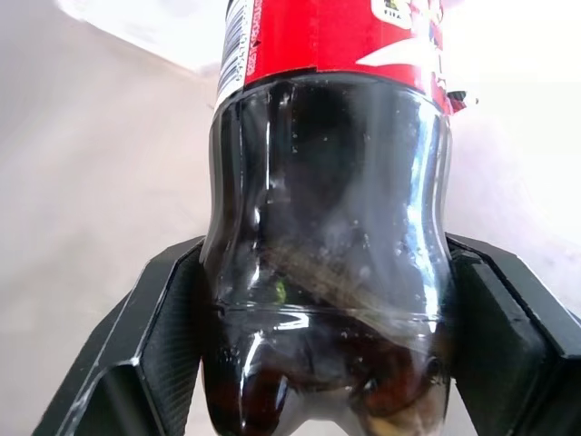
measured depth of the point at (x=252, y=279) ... 6.6 centimeters
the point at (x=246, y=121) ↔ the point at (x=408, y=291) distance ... 4.5 centimeters
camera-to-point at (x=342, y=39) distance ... 6.9 centimeters
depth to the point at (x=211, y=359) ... 6.6 centimeters
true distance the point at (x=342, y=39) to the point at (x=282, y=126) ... 2.1 centimeters
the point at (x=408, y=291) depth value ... 6.5 centimeters
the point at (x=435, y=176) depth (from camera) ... 7.3 centimeters
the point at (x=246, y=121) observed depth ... 7.2 centimeters
